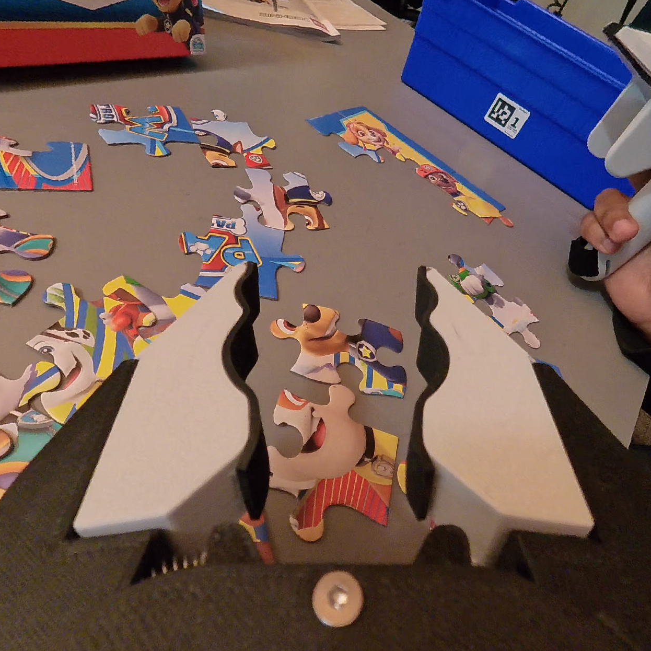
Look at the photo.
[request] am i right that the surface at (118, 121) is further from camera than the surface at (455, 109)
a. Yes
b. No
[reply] b
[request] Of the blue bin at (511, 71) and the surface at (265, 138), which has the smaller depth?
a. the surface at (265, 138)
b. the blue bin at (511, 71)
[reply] a
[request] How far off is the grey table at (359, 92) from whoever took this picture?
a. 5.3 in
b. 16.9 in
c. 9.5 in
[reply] b
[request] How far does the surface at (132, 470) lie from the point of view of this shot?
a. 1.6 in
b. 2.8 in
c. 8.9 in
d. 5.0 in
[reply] b
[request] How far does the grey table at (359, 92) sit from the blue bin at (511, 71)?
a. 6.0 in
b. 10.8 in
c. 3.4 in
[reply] a
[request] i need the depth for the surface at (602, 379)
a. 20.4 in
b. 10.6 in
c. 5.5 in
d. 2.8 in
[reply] b
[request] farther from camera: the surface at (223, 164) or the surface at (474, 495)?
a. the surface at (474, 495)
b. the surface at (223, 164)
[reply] b
